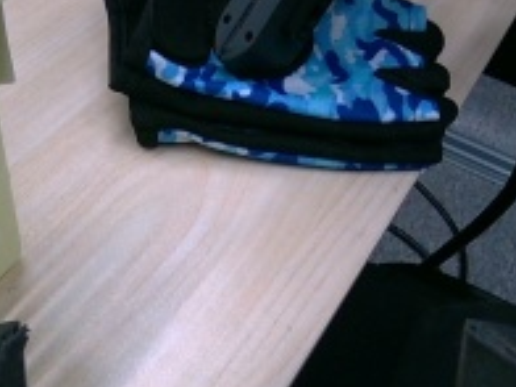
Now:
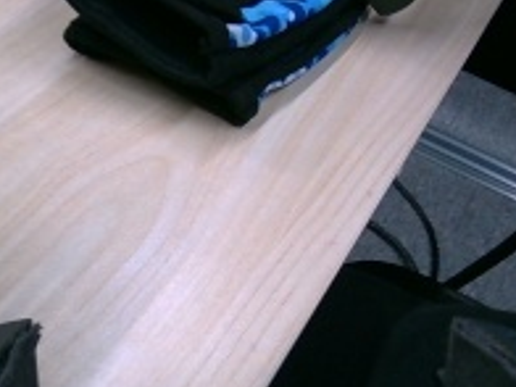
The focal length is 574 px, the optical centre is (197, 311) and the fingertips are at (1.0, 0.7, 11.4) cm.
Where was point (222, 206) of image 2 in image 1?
[258, 201]
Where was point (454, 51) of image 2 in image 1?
[468, 64]
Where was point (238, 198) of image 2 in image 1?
[273, 194]
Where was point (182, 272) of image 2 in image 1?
[223, 261]
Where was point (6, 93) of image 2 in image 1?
[60, 103]
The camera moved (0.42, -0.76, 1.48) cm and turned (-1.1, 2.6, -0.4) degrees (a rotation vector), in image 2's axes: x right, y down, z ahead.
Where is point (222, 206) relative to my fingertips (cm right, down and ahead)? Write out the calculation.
Same point in image 1: (258, 201)
Lens distortion: small
Without the rotation = (258, 201) rotated by (1.1, -2.6, 0.4) degrees = (233, 190)
Parallax in y = 190 − 206 = -16 px
Pixels from centre = 190 − 311 = -121 px
Depth = (focal length × move down − pixels from centre × move ahead) / parallax = (574 × (-0.76) − (-121) × 1.48) / (-16) = (-436.24 − (-179.08)) / (-16) = -257.16 / (-16) = 16.1 cm
Right of the camera = (x − centre x) × depth / focal length = (222 − 197) × 16.1 / 574 = 0.7 cm
Down from the camera = (y − centre y) × depth / focal length = (206 − 311) × 16.1 / 574 = -2.9 cm
From the fingertips = (right, down, depth) − fingertips = (0.7, -2.9, 16.1) − (1.0, 0.7, 11.4) = (-0.3, -3.6, 4.7) cm
Would closing now pinch that exact spot? no
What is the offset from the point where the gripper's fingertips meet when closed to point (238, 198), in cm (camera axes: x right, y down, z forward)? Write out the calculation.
Same point in image 1: (273, 194)
Lens distortion: small, but the shift is too small to rely on once the turn is undone
Depth ≈ 17.2 cm
Right of the camera = (x − centre x) × depth / focal length = (238 − 197) × 17.2 / 574 = 1.2 cm
Down from the camera = (y − centre y) × depth / focal length = (198 − 311) × 17.2 / 574 = -3.4 cm
From the fingertips = (right, down, depth) − fingertips = (1.2, -3.4, 17.2) − (1.0, 0.7, 11.4) = (0.2, -4.1, 5.8) cm
Would closing now pinch that exact spot? no
